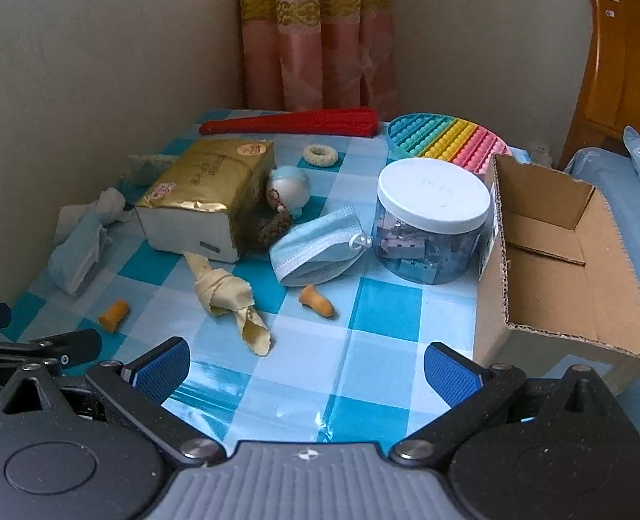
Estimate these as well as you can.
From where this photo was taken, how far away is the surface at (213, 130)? Roughly 20.9 in.
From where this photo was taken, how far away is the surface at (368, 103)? Roughly 32.7 in.
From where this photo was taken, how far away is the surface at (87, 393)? Roughly 2.9 in.
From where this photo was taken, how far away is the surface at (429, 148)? Roughly 19.0 in.
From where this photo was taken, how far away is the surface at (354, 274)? Roughly 12.5 in.
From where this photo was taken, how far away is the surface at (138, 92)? Roughly 16.5 in.
